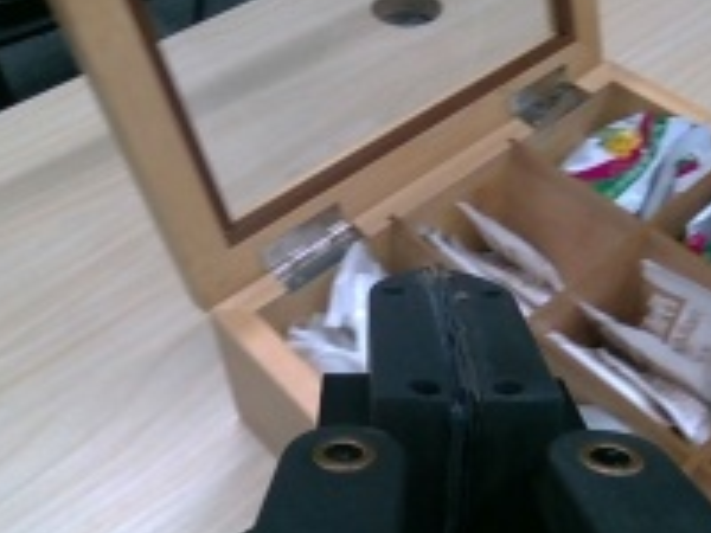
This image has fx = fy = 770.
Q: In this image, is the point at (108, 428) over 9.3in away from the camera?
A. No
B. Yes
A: B
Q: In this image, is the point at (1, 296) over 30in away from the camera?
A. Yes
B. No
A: B
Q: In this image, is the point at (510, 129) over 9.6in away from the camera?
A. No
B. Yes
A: B
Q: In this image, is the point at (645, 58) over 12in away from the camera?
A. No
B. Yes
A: B
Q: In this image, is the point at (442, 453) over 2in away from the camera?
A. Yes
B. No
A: A
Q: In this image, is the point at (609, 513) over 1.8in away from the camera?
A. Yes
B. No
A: A
